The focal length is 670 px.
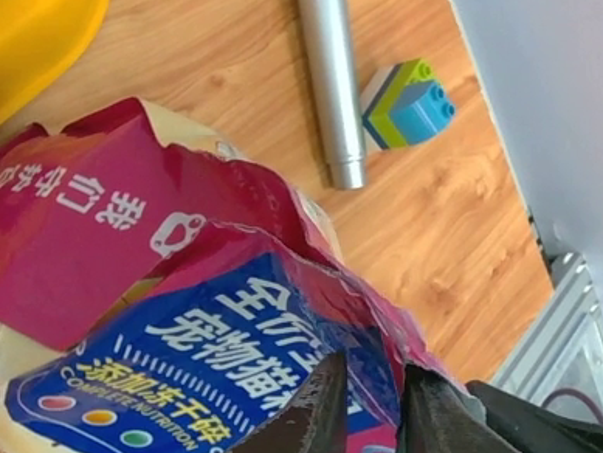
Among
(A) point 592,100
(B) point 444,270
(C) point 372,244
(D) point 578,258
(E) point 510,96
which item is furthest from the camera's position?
(D) point 578,258

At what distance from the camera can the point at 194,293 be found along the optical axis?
0.191 m

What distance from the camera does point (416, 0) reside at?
1.908 ft

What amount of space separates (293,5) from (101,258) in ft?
1.036

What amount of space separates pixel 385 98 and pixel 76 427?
343 mm

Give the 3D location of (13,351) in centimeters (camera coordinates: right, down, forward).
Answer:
(-9.7, 4.3, 23.6)

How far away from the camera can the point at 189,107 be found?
1.458ft

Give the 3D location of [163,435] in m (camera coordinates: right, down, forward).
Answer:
(-0.051, 0.079, 0.253)

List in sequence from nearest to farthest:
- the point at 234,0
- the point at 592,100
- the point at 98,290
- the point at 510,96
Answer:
the point at 98,290
the point at 234,0
the point at 592,100
the point at 510,96

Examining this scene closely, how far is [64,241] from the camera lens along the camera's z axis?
9.57 inches

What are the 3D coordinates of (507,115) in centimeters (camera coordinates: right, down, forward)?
(22.4, -12.0, 71.8)

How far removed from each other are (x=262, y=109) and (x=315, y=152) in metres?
0.053

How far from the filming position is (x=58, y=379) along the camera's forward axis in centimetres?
21.9

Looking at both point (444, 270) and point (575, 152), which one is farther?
point (575, 152)

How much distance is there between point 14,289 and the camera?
0.788 ft

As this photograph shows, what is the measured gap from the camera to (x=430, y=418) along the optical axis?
0.101 metres

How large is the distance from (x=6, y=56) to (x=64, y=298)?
0.532ft

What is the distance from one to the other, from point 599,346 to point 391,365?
2.406 ft

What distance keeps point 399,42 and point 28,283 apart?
409 millimetres

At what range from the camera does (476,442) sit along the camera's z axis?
90 mm

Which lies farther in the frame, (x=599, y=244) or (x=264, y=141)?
(x=599, y=244)

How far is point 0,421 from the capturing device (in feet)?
0.805

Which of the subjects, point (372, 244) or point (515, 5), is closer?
point (372, 244)
